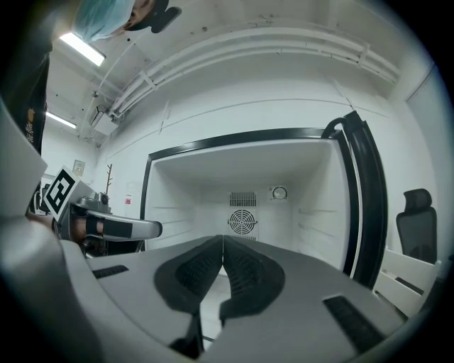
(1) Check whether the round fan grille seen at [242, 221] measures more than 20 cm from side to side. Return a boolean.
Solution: False
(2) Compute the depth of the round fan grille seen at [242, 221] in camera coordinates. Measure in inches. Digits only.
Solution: 12.9
